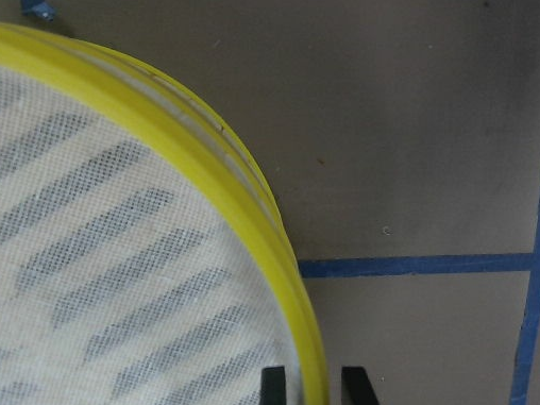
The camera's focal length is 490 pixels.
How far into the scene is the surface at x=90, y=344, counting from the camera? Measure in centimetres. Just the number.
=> 17.5
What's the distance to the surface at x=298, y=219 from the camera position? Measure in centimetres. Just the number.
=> 24.1
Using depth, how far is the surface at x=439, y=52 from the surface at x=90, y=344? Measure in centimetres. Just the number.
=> 19.1
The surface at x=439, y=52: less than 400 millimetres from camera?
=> yep
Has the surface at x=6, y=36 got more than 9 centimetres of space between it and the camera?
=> yep
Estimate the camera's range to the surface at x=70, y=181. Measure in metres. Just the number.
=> 0.153
